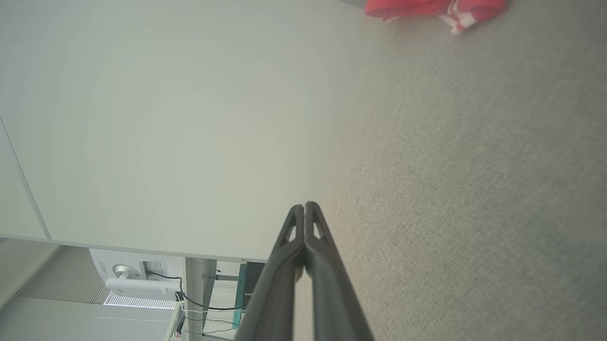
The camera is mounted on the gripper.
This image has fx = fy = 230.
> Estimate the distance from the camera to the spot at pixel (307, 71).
65.9 cm.
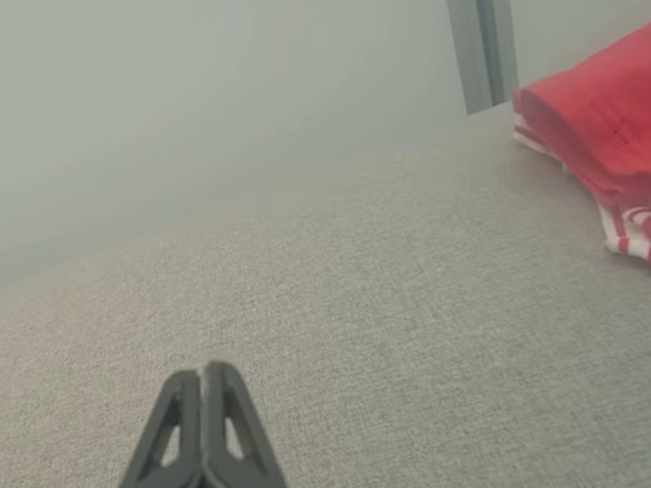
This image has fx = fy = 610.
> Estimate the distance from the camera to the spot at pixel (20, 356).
36.7 cm.
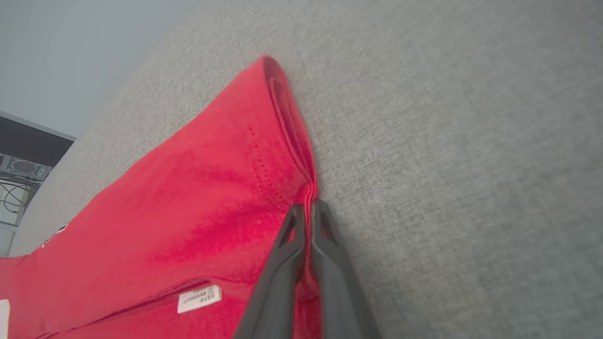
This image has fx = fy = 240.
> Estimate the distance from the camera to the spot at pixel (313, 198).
9.8 cm.
